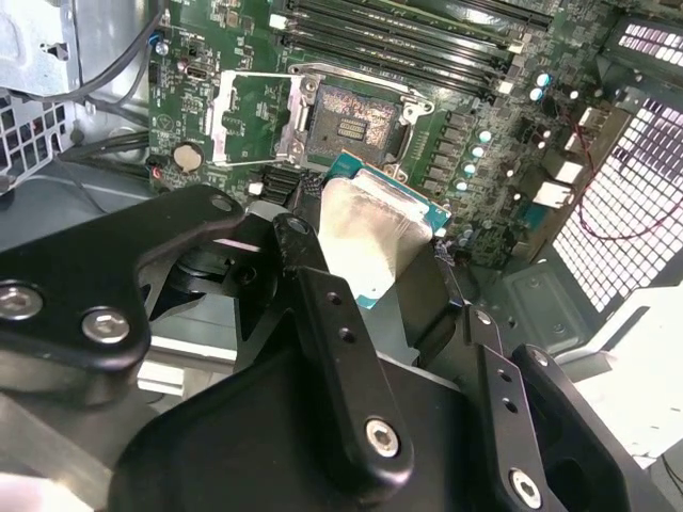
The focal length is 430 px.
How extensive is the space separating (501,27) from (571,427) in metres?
0.250

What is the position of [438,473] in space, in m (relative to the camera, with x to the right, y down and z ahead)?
(0.016, 0.036, 0.069)

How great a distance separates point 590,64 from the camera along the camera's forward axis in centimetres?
27.5

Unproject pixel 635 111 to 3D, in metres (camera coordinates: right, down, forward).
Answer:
(0.183, -0.088, 0.258)

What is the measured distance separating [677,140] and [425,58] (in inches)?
5.92

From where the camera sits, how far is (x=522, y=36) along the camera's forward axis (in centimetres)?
26.5

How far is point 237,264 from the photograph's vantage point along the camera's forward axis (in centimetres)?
10.6

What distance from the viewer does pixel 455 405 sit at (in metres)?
0.086

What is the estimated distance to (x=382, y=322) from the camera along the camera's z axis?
29.2cm

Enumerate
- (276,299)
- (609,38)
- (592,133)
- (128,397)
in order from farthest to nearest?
(592,133), (609,38), (276,299), (128,397)

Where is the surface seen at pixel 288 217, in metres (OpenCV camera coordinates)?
(-0.014, -0.010, 0.117)

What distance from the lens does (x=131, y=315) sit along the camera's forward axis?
0.065m

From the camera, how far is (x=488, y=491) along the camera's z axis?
6.6cm

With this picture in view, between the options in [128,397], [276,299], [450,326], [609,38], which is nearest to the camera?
[128,397]

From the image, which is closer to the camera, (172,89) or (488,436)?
(488,436)

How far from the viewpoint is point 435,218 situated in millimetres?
147

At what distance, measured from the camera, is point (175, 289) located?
0.103 metres

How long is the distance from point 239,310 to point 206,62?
22.8 centimetres

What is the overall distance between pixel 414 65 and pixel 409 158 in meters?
0.065

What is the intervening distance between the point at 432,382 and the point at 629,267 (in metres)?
0.209

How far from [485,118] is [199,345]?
239 millimetres

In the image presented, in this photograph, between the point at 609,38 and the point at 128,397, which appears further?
the point at 609,38

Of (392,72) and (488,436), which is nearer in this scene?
(488,436)
